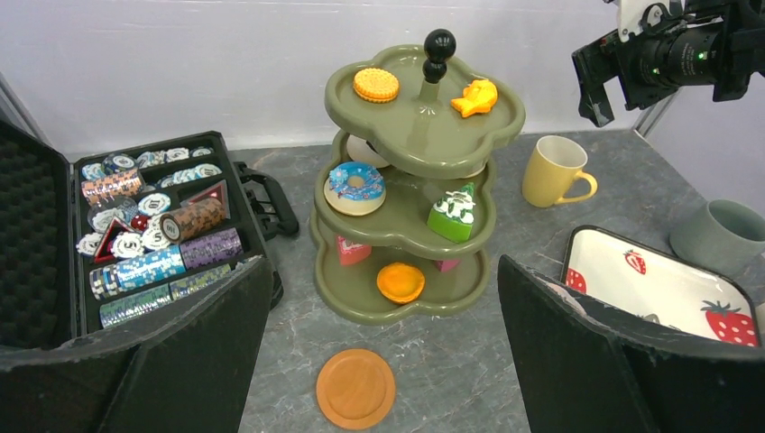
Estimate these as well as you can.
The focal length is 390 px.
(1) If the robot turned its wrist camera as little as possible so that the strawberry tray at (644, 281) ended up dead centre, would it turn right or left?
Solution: right
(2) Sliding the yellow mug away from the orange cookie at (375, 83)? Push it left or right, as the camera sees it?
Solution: right
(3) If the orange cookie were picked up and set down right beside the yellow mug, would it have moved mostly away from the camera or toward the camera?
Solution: away from the camera
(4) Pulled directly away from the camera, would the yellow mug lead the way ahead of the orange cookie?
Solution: yes
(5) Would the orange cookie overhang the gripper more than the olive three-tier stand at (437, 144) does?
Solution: no
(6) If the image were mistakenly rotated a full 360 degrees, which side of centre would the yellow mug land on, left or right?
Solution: right
